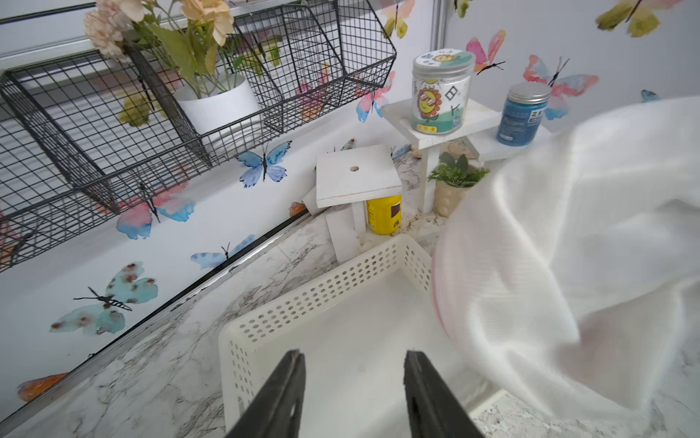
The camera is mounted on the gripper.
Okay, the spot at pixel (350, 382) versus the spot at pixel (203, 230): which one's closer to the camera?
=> spot at pixel (350, 382)
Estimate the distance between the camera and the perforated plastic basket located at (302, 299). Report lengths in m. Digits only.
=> 0.406
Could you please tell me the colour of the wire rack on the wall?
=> Black
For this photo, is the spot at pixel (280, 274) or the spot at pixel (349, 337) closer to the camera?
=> spot at pixel (349, 337)
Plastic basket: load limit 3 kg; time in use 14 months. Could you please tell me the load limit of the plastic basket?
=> The load limit of the plastic basket is 3 kg.
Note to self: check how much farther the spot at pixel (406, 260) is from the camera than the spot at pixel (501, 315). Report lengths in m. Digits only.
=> 0.352
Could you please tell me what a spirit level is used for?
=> A spirit level is used to check whether a surface is perfectly horizontal or vertical.
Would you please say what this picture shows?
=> It shows a gripper's view of an empty pale basket on a marble-patterned surface, with a white cloth-like item beside it and a butterfly-decorated wall behind.
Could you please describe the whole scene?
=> A pale plastic basket with perforated edges sits on a marble-patterned surface, with a white cloth-like item hanging at the right and two dark gripper fingers at the bottom. Behind it is a white wall decorated with colourful butterflies, along with a black wire rack holding flowers in a white pot. Small white stands nearby hold a couple of containers, with a small potted plant and a yellow container close by.
